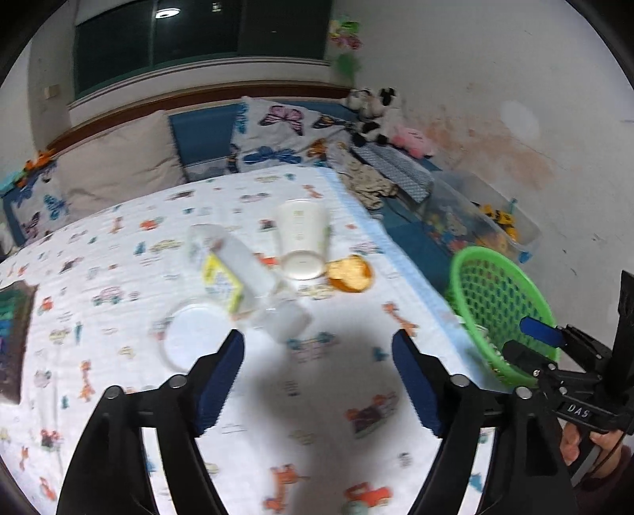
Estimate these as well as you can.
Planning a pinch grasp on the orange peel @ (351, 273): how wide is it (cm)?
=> 5.3 centimeters
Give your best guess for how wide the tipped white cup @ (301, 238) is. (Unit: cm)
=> 5.9 centimeters
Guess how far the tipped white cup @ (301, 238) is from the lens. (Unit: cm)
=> 26.4 centimeters
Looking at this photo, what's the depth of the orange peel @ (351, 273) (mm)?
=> 282 millimeters
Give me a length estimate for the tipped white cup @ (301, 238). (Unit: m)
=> 0.100 meters
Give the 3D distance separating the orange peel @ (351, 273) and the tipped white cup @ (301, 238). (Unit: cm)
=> 7.1 centimeters
